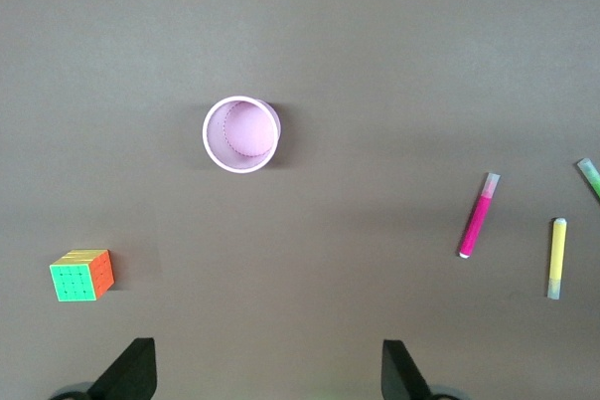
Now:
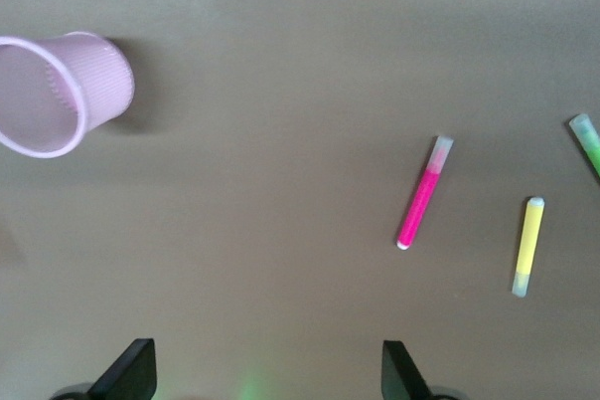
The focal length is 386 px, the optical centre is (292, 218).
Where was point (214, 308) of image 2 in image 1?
[309, 313]
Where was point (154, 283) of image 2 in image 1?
[264, 290]
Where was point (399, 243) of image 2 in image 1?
[461, 253]
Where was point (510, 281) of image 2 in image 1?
[545, 286]
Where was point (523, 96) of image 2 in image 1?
[544, 145]
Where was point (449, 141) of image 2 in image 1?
[497, 176]
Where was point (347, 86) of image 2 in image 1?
[427, 137]
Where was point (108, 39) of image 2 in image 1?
[269, 104]
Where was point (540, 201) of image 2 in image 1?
[563, 220]
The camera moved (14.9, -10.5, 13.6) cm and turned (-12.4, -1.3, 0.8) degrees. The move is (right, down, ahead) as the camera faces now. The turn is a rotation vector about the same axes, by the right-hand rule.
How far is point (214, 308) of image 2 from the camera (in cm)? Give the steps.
In image 1: (309, 313)
Lens distortion: small
Corrected for the turn = (309, 313) rotated by (12.4, 1.3, -0.8) degrees = (318, 227)
Shift in x = 318 − 214 = 104 px
Pixels from centre = 318 − 292 = 26 px
Depth = (focal length × move right − pixels from centre × move ahead) / shift = (386 × 14.9 − 26 × 13.6) / 104 = (5751.4 − 353.6) / 104 = 5397.8 / 104 = 51.9 cm
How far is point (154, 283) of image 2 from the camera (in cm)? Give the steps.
In image 1: (264, 290)
Lens distortion: small
Corrected for the turn = (264, 290) rotated by (12.4, 1.3, -0.8) degrees = (274, 206)
Shift in x = 274 − 154 = 120 px
Pixels from centre = 274 − 292 = -18 px
Depth = (focal length × move right − pixels from centre × move ahead) / shift = (386 × 14.9 − (-18) × 13.6) / 120 = (5751.4 − (-244.8)) / 120 = 5996.2 / 120 = 50.0 cm
